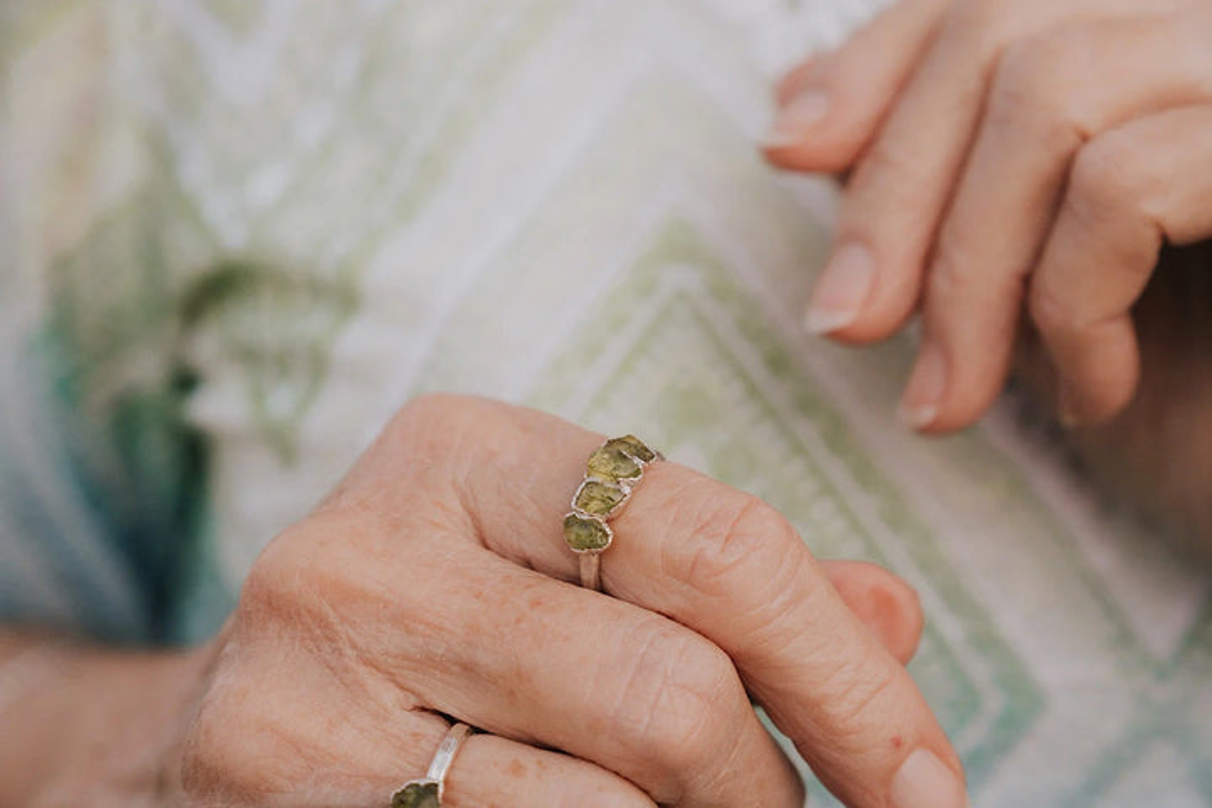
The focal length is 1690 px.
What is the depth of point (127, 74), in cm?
29.6
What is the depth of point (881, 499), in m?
0.281
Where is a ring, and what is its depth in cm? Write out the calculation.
Position in the image: (603, 500)
Edges: (581, 584), (630, 435)
Apparent span = √((630 − 581)² + (584 − 435)²) = 157 px
True span ≈ 2.0 cm
Depth = focal length × true span ÷ apparent span = 1690 × 2.0 ÷ 157 = 21.5 cm
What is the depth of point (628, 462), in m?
0.217
